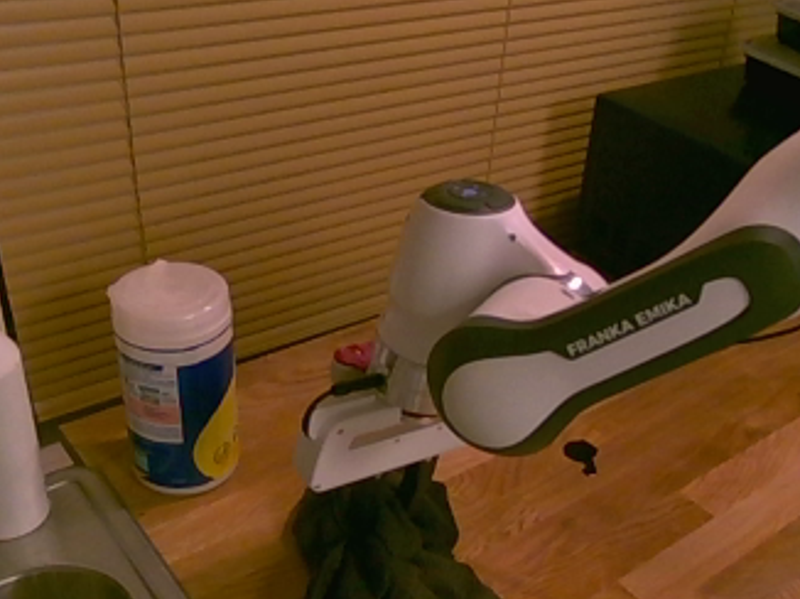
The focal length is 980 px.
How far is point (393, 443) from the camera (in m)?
0.808
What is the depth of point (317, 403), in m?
0.749
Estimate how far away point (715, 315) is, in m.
0.572
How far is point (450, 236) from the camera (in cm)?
69.5
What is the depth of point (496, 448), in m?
0.647
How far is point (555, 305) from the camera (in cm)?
67.2
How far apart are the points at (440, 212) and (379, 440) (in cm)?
20.5
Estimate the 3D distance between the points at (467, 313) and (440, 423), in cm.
14.1
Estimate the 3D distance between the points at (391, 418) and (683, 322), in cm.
28.7
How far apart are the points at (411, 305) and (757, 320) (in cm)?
26.2
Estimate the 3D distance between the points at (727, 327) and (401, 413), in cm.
30.3
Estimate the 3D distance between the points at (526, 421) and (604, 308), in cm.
9.1
